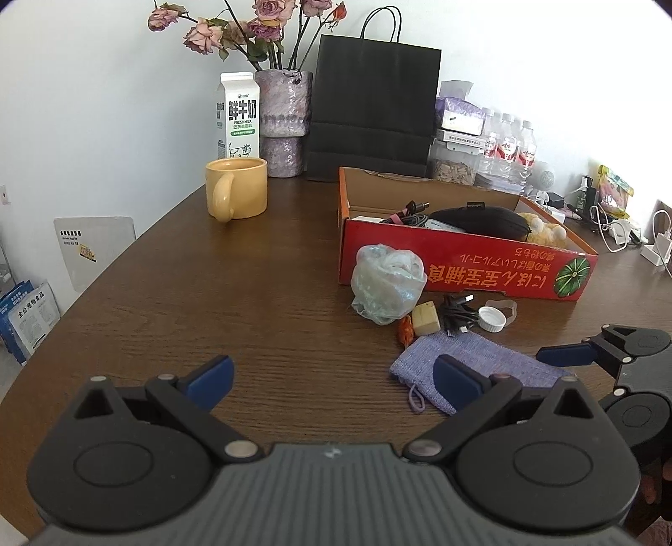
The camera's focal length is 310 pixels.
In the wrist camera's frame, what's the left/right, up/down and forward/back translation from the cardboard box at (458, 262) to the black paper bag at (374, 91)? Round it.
left: 4 centimetres, up: 37 centimetres and forward: 26 centimetres
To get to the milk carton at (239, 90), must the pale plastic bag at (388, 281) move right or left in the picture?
left
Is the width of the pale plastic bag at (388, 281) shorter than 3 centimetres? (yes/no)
no
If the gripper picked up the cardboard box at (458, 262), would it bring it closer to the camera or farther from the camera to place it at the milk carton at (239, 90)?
farther
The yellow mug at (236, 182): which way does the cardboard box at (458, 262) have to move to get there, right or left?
left
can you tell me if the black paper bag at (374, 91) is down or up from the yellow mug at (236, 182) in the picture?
up
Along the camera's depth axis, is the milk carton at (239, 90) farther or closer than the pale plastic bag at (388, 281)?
farther
